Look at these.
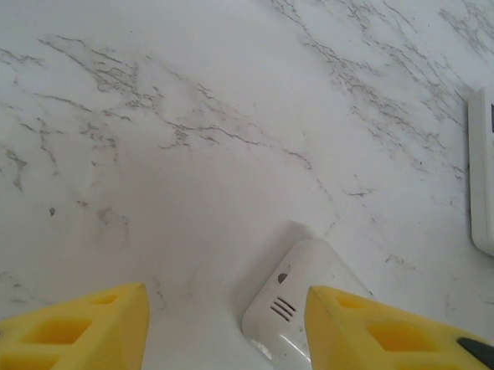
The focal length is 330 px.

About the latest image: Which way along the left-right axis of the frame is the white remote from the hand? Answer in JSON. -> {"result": "right"}
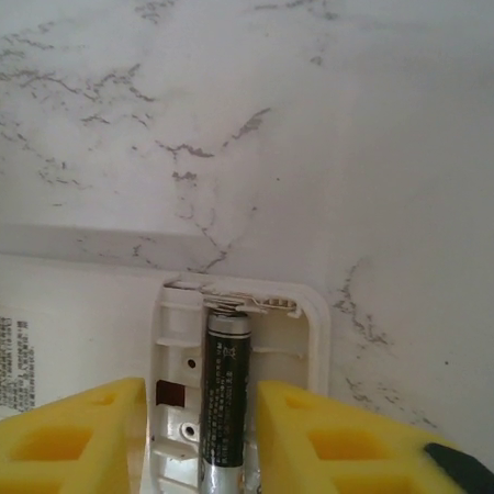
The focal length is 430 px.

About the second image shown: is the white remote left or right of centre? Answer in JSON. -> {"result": "left"}
